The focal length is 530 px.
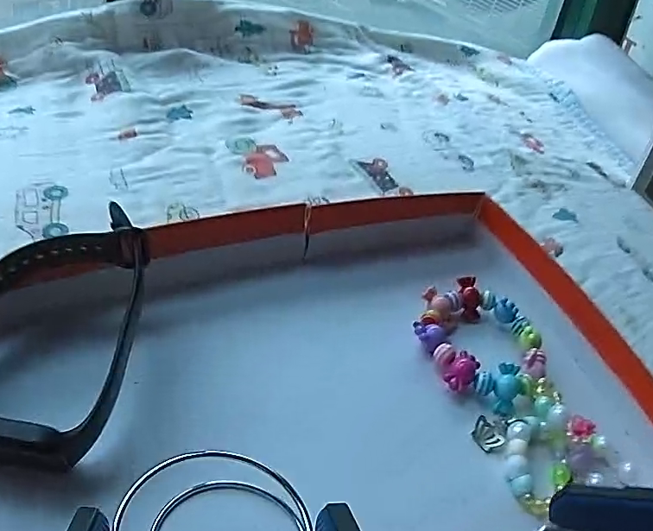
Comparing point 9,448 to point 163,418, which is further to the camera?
point 163,418

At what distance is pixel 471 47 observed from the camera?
1.934ft

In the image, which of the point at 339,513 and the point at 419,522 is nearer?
the point at 339,513

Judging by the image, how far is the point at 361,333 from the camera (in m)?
0.221

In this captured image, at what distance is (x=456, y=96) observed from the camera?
486 mm

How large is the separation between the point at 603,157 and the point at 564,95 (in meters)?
0.107

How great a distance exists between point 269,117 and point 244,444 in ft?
0.813

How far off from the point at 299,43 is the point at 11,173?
0.304 m

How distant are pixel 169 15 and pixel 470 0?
393mm

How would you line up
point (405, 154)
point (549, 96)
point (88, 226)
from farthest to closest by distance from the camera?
point (549, 96) > point (405, 154) > point (88, 226)

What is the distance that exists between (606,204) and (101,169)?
0.401m

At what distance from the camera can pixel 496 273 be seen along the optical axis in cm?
28.4

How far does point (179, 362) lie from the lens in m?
0.186

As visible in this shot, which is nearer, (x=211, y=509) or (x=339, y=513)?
(x=339, y=513)

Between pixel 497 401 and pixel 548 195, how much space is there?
0.240 meters

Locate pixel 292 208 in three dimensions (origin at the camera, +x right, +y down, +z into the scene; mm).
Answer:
(-14, -25, 233)

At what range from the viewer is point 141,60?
36.8 centimetres

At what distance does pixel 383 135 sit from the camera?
0.381m

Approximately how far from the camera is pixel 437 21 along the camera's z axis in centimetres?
59.2

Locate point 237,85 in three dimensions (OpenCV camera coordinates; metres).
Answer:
(-0.060, -0.136, 0.379)

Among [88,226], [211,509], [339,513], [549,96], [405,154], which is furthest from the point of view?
[549,96]

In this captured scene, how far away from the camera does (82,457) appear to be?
0.484 ft

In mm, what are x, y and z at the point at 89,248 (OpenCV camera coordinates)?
(-82, -8, 173)
